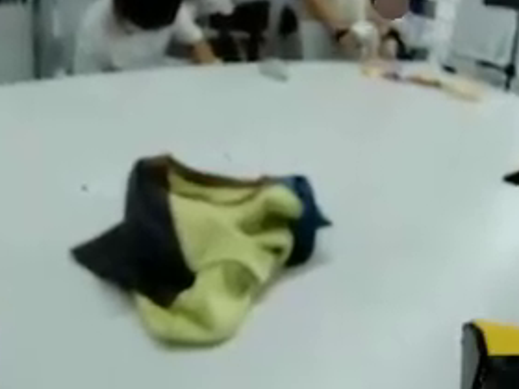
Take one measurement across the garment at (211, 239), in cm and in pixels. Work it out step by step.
True size: about 17.6 cm
Edge pixels: (135, 164), (260, 288)
Size in the image = sqrt((260 - 135)^2 + (288 - 164)^2) = 176 px
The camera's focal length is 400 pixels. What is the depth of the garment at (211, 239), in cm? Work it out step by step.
Distance = focal length * true size / size in the image = 400 * 17.6 / 176 = 40.0 cm
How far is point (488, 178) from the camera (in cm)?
66.6
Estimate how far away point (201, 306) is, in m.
0.322
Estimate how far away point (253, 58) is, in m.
2.642
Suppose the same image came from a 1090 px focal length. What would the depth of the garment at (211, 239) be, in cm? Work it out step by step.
Distance = focal length * true size / size in the image = 1090 * 17.6 / 176 = 109.0 cm
